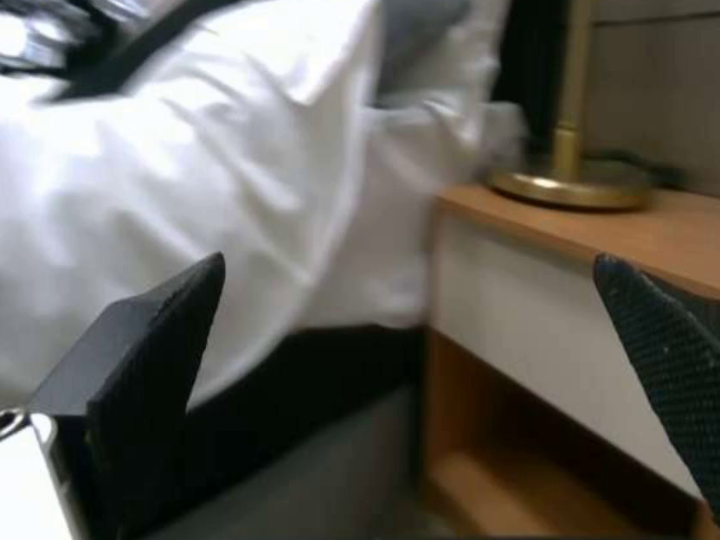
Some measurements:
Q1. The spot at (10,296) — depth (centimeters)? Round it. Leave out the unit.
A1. 29

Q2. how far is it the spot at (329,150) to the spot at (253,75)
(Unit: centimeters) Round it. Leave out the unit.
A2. 8

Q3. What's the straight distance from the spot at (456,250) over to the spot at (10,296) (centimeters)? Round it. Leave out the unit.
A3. 47

